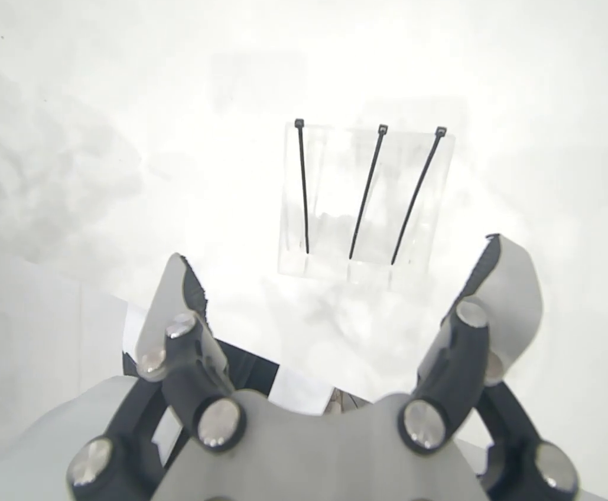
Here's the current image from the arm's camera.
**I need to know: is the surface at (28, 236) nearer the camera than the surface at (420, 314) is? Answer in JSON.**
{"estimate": false}

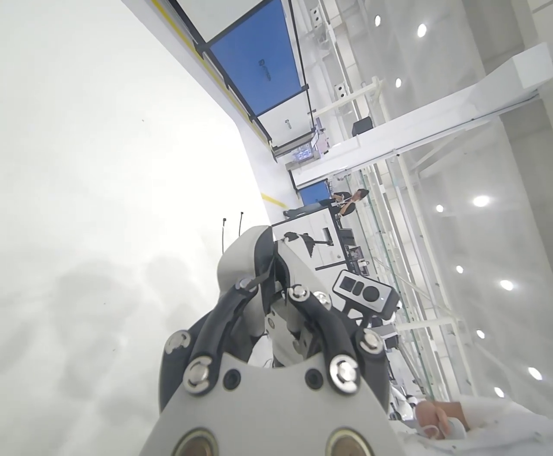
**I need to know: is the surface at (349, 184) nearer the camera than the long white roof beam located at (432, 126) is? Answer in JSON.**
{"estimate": false}

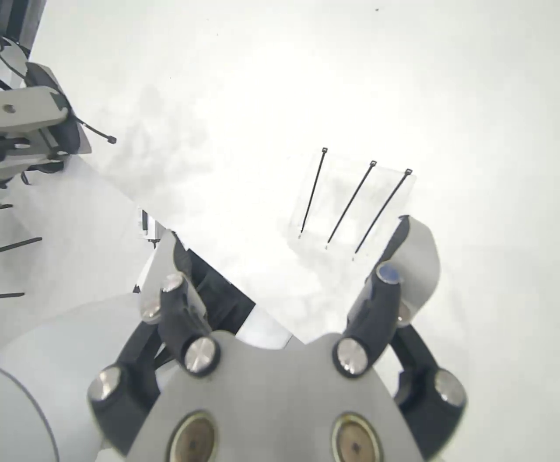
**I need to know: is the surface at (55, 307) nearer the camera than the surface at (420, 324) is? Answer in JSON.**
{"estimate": false}

